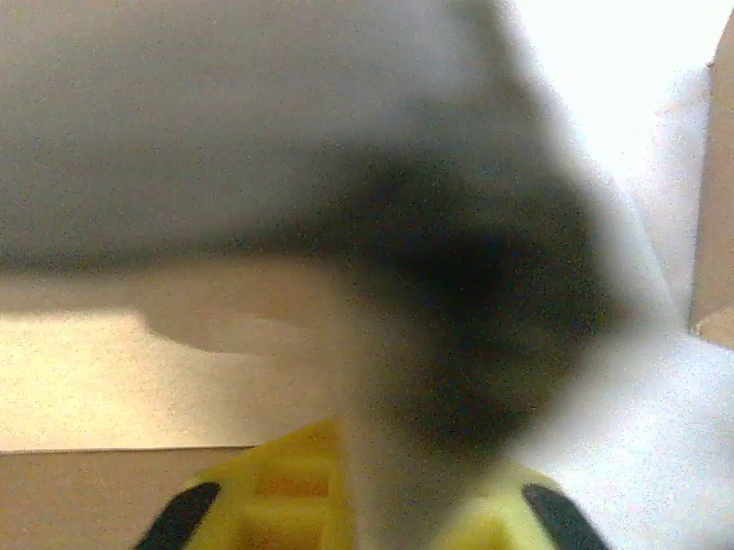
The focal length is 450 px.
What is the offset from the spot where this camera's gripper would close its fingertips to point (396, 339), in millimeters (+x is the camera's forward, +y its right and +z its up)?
(77, 11, 9)

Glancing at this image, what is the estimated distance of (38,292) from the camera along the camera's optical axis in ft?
0.574

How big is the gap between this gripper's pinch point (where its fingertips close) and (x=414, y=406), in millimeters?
70

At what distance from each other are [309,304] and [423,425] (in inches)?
2.45

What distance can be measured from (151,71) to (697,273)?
0.264m

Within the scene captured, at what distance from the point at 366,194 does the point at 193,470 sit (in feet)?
0.411

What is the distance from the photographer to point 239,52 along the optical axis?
228mm

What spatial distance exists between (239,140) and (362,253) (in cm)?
8.1

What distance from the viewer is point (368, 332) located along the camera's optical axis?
6.77 inches

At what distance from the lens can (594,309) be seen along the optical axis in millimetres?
175

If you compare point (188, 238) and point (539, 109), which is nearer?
point (188, 238)

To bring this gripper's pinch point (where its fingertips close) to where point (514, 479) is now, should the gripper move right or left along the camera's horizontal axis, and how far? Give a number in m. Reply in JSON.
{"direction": "right", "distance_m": 0.021}

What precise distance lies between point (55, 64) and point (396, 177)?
0.593 feet

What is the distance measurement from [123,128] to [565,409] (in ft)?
0.734

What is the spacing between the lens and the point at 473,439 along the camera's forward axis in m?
0.156

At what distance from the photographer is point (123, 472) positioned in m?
0.150

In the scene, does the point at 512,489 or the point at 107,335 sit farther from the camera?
the point at 107,335

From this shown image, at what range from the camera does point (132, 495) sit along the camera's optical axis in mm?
147

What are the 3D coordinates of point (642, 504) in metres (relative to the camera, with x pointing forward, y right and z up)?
(0.148, 0.092, -0.076)

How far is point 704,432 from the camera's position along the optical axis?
15.7cm

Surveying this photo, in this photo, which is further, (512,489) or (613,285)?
(613,285)

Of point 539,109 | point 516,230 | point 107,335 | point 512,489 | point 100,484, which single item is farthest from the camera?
point 539,109

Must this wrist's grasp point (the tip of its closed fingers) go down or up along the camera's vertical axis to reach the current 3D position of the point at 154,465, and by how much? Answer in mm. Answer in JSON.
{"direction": "down", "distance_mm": 31}

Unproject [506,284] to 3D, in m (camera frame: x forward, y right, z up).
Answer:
(0.180, 0.057, -0.004)

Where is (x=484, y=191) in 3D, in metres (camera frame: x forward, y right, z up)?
(0.197, 0.053, 0.036)

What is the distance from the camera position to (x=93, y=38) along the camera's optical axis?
0.755 feet

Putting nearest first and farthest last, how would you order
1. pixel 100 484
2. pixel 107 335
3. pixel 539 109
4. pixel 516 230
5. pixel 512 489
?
pixel 512 489 < pixel 100 484 < pixel 107 335 < pixel 516 230 < pixel 539 109
